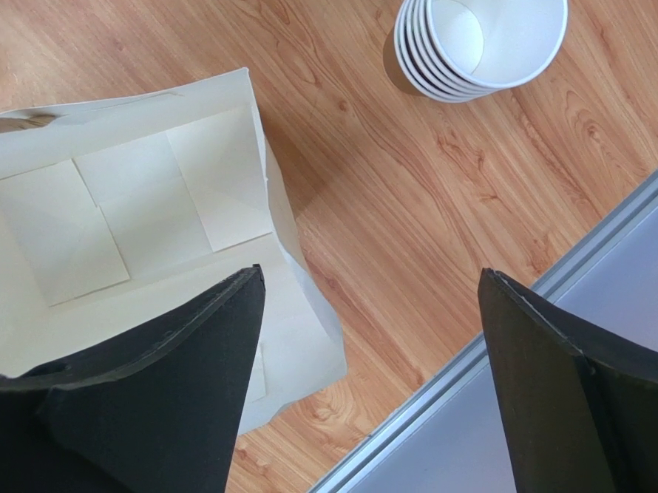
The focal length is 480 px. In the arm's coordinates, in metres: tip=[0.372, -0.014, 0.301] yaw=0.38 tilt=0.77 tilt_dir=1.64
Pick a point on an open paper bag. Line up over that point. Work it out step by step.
Open paper bag: at (72, 215)
Going straight down, the gripper lands at: (282, 197)
Offset right in the picture ≈ -0.168 m
Offset up in the picture ≈ -0.009 m
Picture right, in the arm's axes = (cos(yaw), sin(yaw)) = (cos(0.38), sin(0.38)) = (0.929, 0.371)
Picture up, in the arm's axes = (-sin(yaw), cos(yaw)) = (-0.371, 0.929)
Move = offset right × picture right + offset up × picture up = -0.168 × (0.929, 0.371) + (-0.009) × (-0.371, 0.929) = (-0.153, -0.071) m
New position = tip + move = (0.372, -0.014) + (-0.153, -0.071) = (0.219, -0.085) m
Length of the move = √((-0.153)² + (-0.071)²) = 0.169 m
Lined up before the move (within 0.02 m)? 0.169 ≥ 0.02, so no
